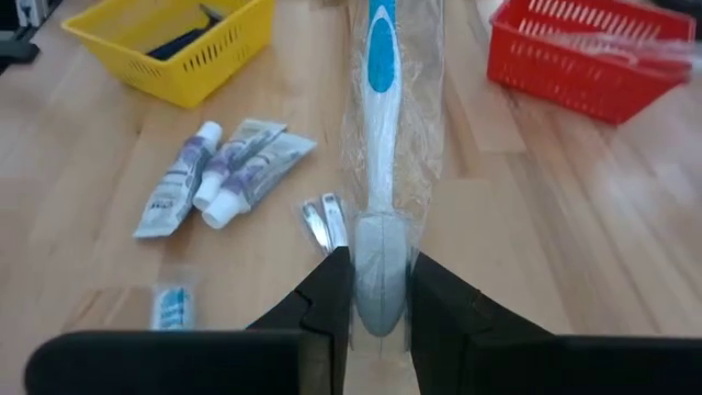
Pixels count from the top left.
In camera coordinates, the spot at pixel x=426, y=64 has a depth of 12.7 centimeters.
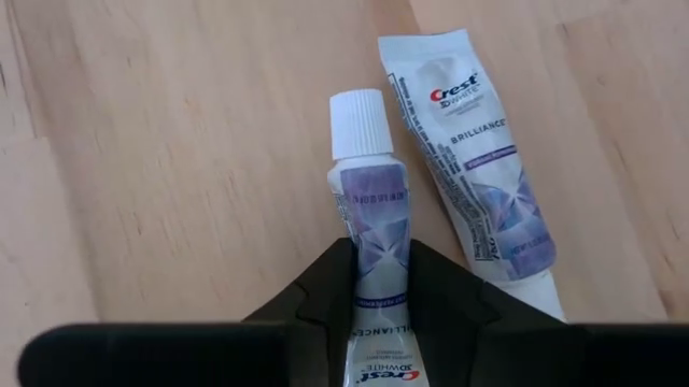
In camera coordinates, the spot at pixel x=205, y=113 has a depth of 12.3 centimeters.
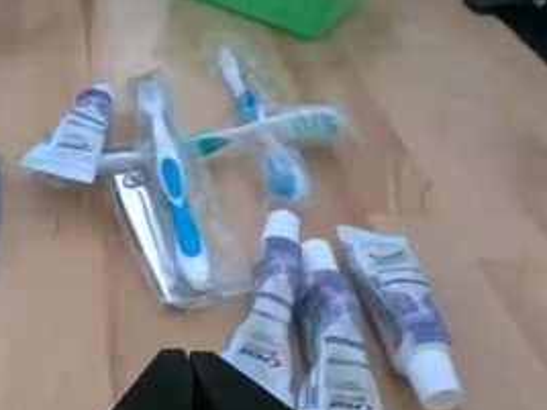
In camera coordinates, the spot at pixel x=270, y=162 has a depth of 36.0 centimeters.
